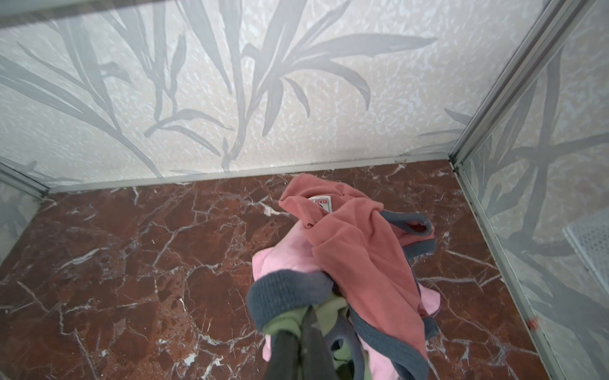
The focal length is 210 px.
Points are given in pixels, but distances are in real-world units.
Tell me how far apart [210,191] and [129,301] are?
0.27 m

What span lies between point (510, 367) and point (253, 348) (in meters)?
0.40

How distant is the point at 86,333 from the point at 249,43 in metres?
0.60

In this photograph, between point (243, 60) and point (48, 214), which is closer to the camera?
point (243, 60)

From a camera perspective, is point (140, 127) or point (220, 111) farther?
point (140, 127)

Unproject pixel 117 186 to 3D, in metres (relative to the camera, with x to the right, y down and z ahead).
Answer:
(-0.509, -0.013, 0.609)

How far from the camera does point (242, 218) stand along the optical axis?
506 mm

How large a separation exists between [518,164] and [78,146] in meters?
0.97

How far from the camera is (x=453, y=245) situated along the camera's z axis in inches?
16.43

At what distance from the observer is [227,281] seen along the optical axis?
1.432ft

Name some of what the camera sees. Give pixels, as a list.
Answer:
- salmon-red shirt (362,243)

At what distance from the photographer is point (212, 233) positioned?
1.627ft

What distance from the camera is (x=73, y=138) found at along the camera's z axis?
0.51 metres

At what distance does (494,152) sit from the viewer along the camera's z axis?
45.1 centimetres

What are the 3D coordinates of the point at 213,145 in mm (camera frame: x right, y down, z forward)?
(-206, -107, 533)

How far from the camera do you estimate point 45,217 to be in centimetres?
58.7

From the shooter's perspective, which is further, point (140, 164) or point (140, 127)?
point (140, 164)

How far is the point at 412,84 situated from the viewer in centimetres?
40.8
